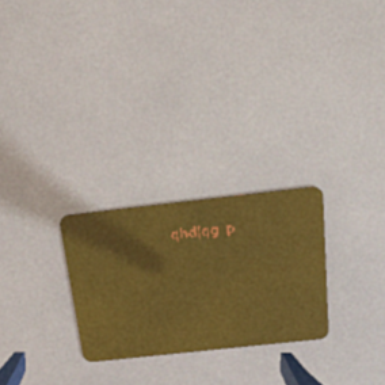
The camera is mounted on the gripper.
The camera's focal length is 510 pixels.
depth reading for the card near (198, 274) ... 17.0 cm.
estimated depth of the point at (282, 347) ... 17.8 cm.
the point at (149, 224) z-depth ... 16.6 cm.
